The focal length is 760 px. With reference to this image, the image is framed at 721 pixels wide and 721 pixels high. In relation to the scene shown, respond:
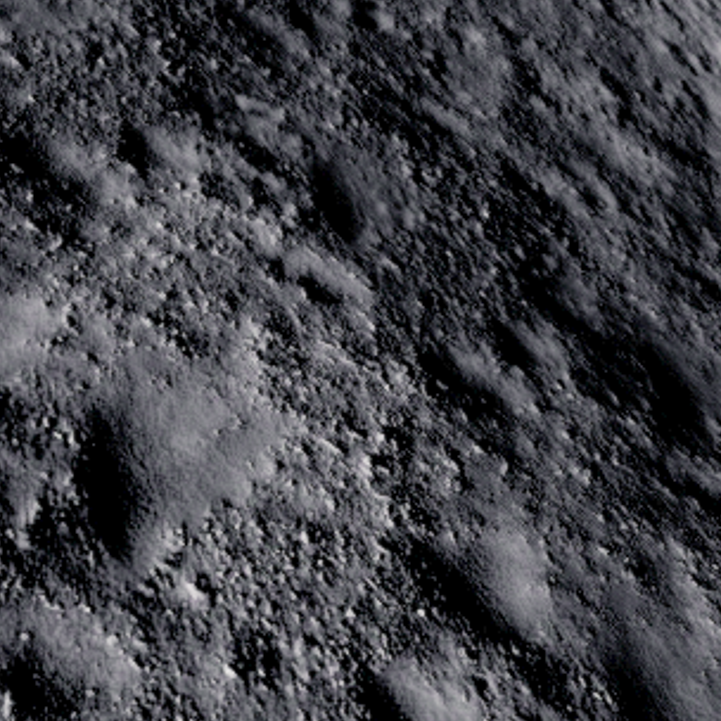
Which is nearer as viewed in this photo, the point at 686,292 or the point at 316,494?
the point at 316,494

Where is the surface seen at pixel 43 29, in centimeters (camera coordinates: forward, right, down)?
(851, -323, -332)

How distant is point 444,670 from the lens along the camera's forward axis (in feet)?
15.7

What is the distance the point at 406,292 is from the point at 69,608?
434 centimetres

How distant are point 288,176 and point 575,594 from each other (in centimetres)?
512

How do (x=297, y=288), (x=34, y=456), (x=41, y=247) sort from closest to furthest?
(x=34, y=456), (x=41, y=247), (x=297, y=288)

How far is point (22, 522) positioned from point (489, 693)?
3184 mm

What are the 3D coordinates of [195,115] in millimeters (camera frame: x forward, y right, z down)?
(8499, -1710, -2512)

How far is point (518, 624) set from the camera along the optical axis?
5195 millimetres

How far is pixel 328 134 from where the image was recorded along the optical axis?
362 inches

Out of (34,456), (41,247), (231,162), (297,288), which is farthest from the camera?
(231,162)

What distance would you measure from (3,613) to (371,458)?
8.99ft

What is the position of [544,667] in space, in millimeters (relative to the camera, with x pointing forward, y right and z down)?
(5009, 1286, 2156)

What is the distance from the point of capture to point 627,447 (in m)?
7.09

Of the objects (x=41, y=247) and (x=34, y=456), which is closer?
(x=34, y=456)

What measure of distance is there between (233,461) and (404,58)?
7618mm

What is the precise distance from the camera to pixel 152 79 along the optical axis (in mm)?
8643

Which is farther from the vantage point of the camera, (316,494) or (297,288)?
(297,288)

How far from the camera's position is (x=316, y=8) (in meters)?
11.2

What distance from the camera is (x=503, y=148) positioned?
10480mm

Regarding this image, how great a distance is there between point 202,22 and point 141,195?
350cm

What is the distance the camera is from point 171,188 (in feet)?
24.7

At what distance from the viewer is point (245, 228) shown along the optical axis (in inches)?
293
